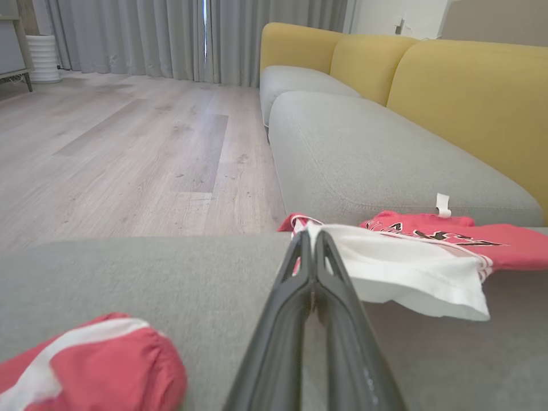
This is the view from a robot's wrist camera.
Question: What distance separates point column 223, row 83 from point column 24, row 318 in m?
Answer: 3.39 meters

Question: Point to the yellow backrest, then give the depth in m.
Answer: column 516, row 113, 0.71 meters

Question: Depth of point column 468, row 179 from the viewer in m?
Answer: 0.59 meters

